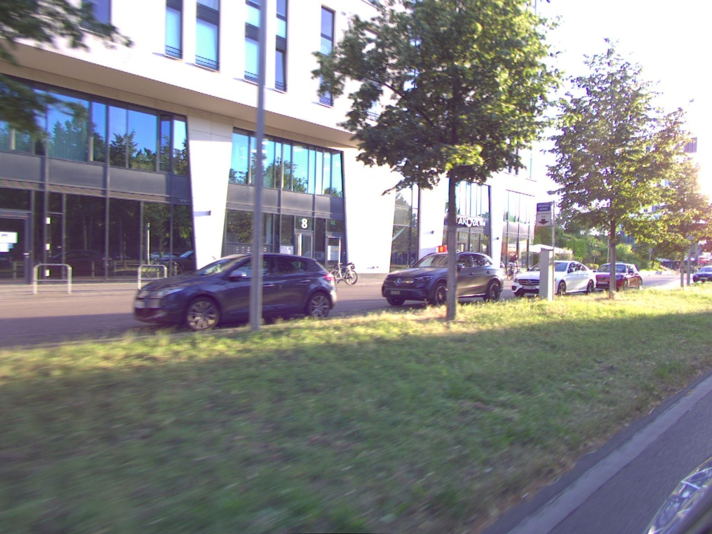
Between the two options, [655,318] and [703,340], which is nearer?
[703,340]

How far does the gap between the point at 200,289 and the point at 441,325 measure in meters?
4.45

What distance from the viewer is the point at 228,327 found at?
8168 mm

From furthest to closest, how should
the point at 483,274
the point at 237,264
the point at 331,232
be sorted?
the point at 331,232 > the point at 483,274 > the point at 237,264

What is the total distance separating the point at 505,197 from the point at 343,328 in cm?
3153

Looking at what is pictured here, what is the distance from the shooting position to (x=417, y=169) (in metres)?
8.95

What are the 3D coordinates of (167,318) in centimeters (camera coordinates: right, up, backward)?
(-322, -85, -748)

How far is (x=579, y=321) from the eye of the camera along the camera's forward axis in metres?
9.80

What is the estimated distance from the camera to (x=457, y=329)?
8.25 metres

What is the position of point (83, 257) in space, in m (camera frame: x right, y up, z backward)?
(-10.23, 0.35, -16.24)

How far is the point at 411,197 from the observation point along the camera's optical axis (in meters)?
28.7

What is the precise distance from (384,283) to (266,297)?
5.14 metres

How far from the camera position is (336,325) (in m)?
7.98

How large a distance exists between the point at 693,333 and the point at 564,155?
955cm

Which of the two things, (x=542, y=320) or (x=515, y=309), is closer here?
(x=542, y=320)

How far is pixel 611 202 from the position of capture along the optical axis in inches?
624

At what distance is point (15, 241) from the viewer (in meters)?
14.8

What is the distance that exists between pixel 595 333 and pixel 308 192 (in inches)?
673

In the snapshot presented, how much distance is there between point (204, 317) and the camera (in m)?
7.82

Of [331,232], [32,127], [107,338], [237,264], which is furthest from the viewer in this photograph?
[331,232]

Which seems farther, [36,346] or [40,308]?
[40,308]

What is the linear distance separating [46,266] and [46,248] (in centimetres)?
64

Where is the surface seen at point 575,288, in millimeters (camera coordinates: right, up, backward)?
(8767, -828, -18005)
